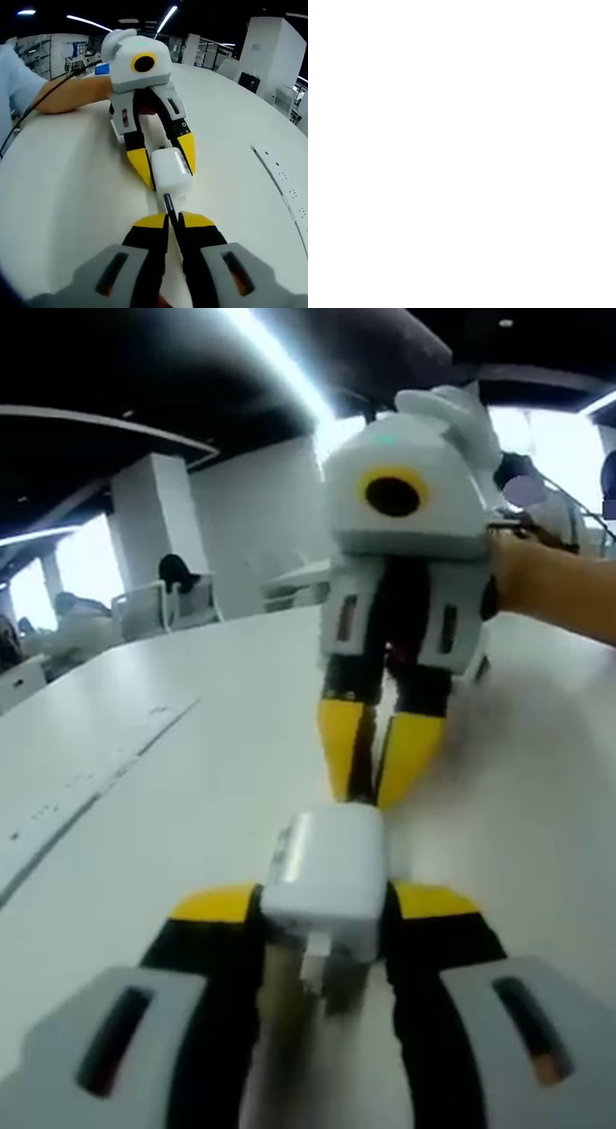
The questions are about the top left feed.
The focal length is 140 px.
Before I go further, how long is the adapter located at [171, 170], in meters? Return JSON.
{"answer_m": 0.056}
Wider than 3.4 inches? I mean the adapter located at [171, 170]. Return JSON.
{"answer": false}
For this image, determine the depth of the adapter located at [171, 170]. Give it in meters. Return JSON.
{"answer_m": 0.136}
